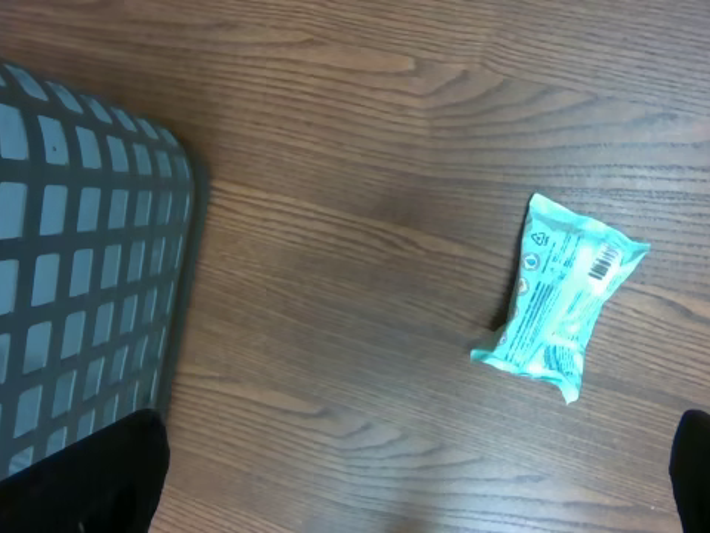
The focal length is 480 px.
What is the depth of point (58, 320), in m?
0.251
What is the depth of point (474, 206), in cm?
36.0
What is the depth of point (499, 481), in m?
0.381
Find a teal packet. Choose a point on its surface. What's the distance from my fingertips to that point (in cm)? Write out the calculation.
Where the fingertips would meet: pixel (405, 438), depth ≈ 9.5 cm
Teal packet: pixel (580, 258), depth ≈ 32.7 cm
Ahead = object depth − fingertip depth = 32.7 − 9.5 = 23.2 cm
Right of the fingertips ≈ 11.7 cm
Down from the fingertips ≈ -4.1 cm
Straight-line distance = √(ahead² + right² + down²) = √(23.2² + 11.7² + (-4.1)²) = 26.3 cm
